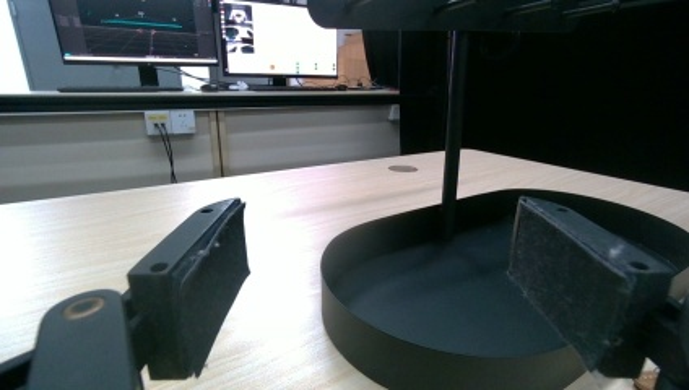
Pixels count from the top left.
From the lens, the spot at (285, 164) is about 152 cm away.
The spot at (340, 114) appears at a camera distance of 155 cm.
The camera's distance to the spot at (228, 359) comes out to 18 cm.
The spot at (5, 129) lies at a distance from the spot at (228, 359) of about 134 cm.
